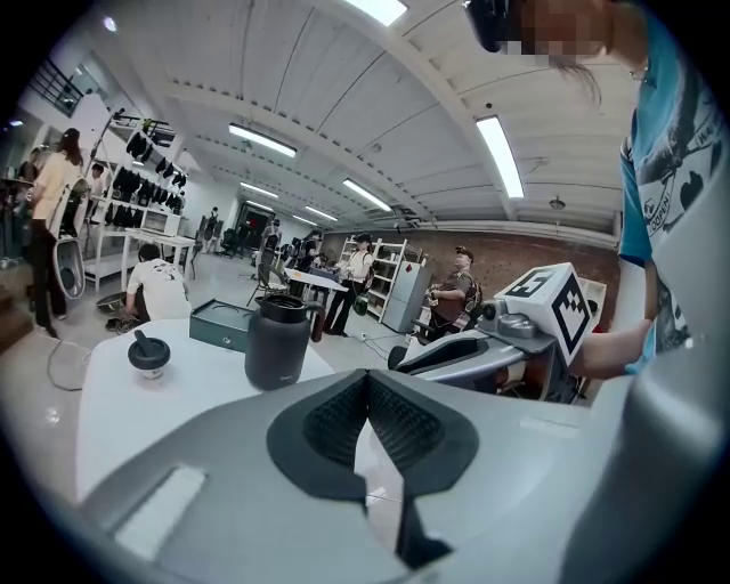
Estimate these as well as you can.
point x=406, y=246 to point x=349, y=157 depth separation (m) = 1.3
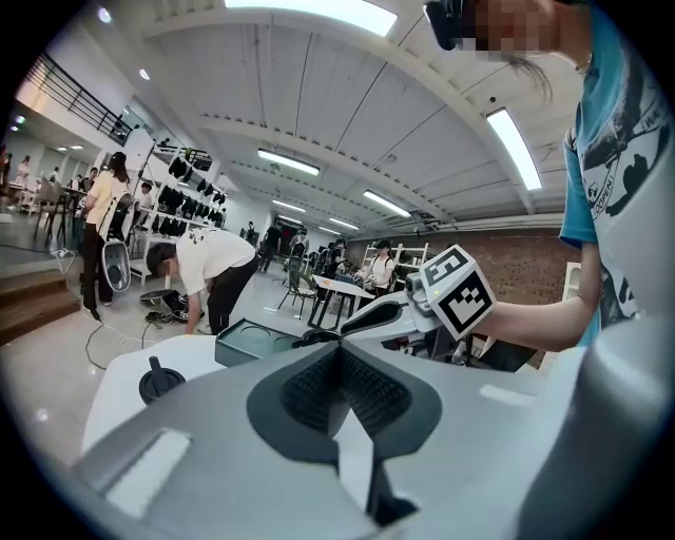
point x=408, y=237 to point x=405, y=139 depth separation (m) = 2.7
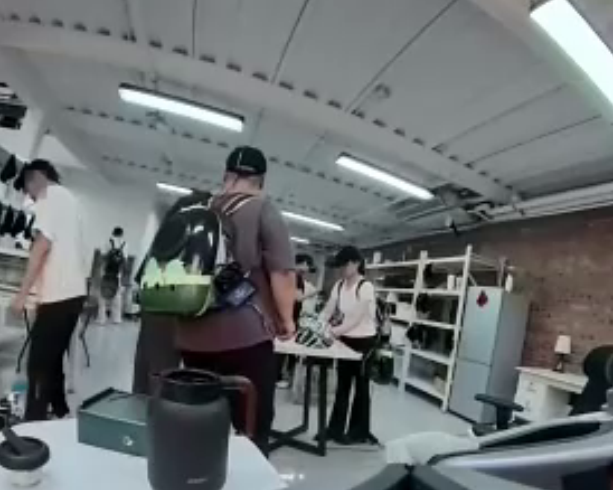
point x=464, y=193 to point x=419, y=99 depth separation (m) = 1.3
